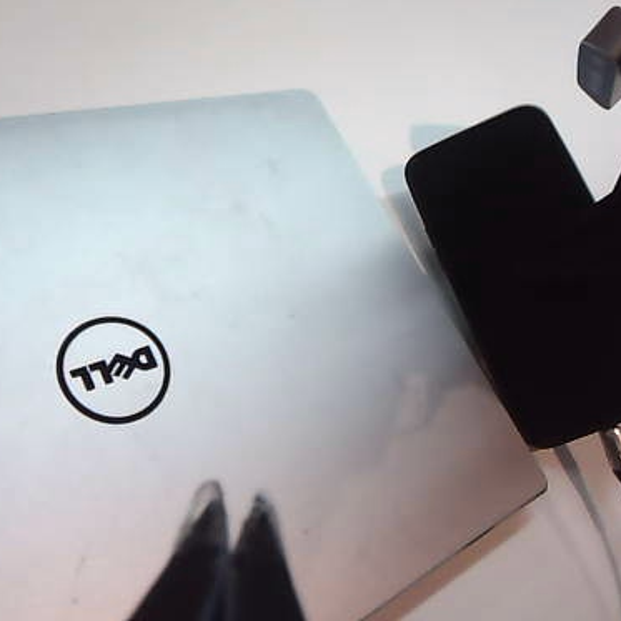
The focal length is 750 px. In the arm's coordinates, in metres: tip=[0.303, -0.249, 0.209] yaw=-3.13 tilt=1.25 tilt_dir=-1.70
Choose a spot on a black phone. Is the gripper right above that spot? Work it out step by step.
Black phone: pixel (536, 272)
Spot straight below the gripper: below the picture
Offset right in the picture ≈ 0.184 m
Offset up in the picture ≈ 0.187 m
Picture right, in the arm's axes = (cos(yaw), sin(yaw)) = (cos(-3.13), sin(-3.13)) = (-1.000, -0.012)
Picture up, in the arm's axes = (-sin(yaw), cos(yaw)) = (0.012, -1.000)
Move = offset right × picture right + offset up × picture up = 0.184 × (-1.000, -0.012) + 0.187 × (0.012, -1.000) = (-0.182, -0.189) m
Goal = tip + move = (0.303, -0.249) + (-0.182, -0.189) = (0.121, -0.438) m
Length of the move = √((-0.182)² + (-0.189)²) = 0.262 m
Lined up (within 0.02 m)? 0.262 ≥ 0.02, so no
